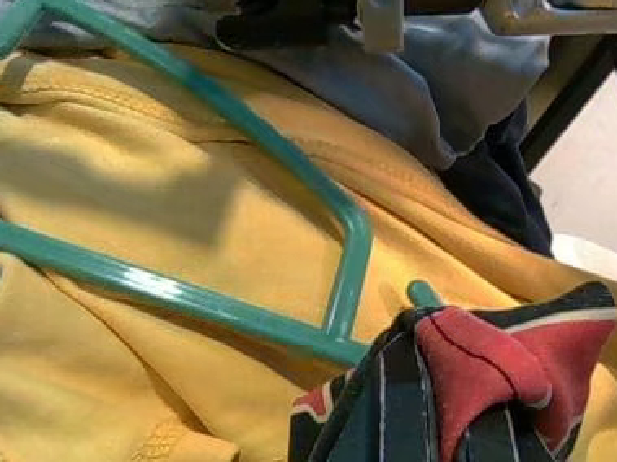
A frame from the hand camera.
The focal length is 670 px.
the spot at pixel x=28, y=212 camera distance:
19.5 cm.
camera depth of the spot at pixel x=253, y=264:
20.0 cm.
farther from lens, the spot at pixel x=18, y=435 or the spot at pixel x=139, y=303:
The spot at pixel x=139, y=303.
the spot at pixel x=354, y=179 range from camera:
23.5 cm.
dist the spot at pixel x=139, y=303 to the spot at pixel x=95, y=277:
1.2 cm.
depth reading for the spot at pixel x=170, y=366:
15.9 cm.
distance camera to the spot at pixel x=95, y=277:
16.0 cm.
